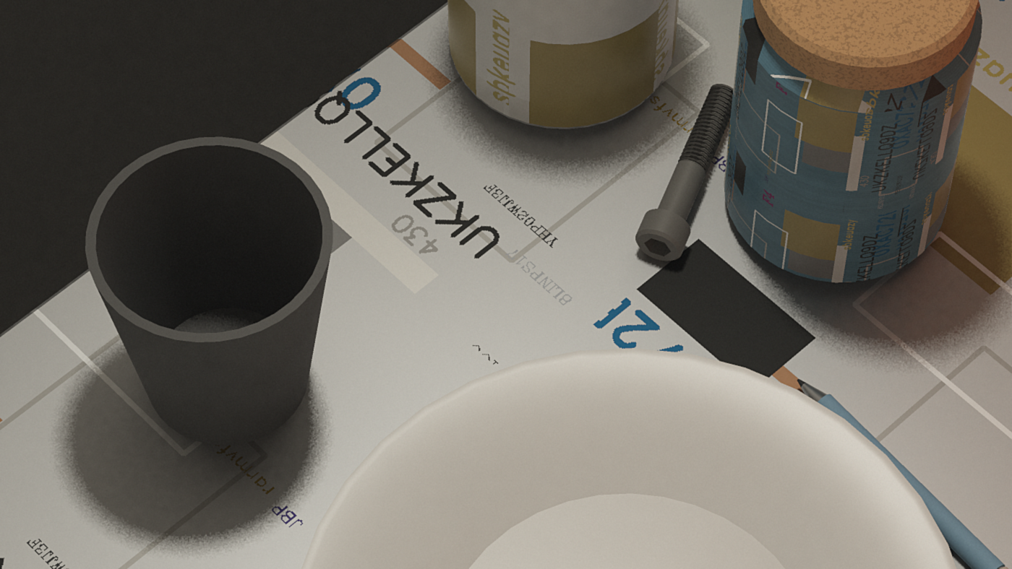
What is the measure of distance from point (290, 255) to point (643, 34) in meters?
0.135

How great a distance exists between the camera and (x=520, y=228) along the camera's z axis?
1.040 metres

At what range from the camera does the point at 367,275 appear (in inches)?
40.57

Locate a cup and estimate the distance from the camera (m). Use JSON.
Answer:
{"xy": [215, 273], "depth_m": 1.007}

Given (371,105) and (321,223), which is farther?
(371,105)

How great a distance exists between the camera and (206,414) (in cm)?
97.6

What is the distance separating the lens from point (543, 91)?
104.0 centimetres

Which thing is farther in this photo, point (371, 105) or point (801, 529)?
point (371, 105)

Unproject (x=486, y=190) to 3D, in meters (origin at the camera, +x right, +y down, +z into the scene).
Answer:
(-0.006, -0.030, 1.048)

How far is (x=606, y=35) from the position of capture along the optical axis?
101.9 centimetres

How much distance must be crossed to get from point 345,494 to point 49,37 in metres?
0.553

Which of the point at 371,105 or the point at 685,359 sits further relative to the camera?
the point at 371,105

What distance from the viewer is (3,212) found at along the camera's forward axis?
1534 millimetres

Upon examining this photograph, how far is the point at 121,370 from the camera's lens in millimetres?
1011

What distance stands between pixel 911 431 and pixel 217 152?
0.226m

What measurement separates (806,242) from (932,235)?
1.78 inches

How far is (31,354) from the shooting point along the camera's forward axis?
3.328ft

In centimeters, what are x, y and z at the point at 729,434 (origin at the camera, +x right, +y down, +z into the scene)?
(6.7, 4.5, 98.5)
